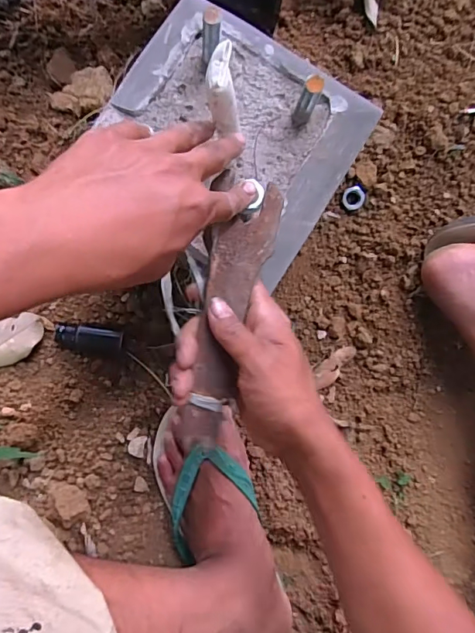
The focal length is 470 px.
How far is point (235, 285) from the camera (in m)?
0.35
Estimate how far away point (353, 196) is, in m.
0.52
